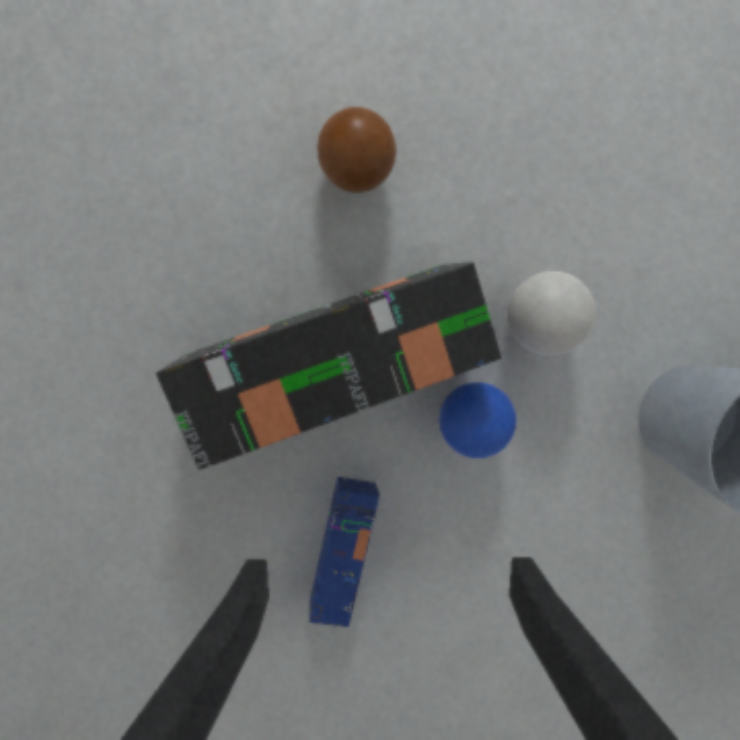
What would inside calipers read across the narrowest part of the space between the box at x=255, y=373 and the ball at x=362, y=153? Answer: Roughly 4.5 cm
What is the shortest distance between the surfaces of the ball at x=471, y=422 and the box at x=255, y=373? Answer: Roughly 1.6 cm
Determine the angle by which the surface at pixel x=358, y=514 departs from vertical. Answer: Roughly 90°
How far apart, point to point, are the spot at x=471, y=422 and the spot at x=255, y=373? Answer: Roughly 10.5 cm
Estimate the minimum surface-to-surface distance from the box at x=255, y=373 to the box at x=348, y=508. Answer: Roughly 4.5 cm
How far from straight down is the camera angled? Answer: Roughly 12°
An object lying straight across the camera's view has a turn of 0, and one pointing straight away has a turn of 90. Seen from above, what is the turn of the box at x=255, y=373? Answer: Roughly 19°
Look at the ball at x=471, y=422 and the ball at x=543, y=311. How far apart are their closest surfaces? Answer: Roughly 2.5 cm
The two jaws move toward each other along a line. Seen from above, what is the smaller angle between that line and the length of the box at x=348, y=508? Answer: Roughly 77°
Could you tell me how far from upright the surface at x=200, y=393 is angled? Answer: Roughly 90°
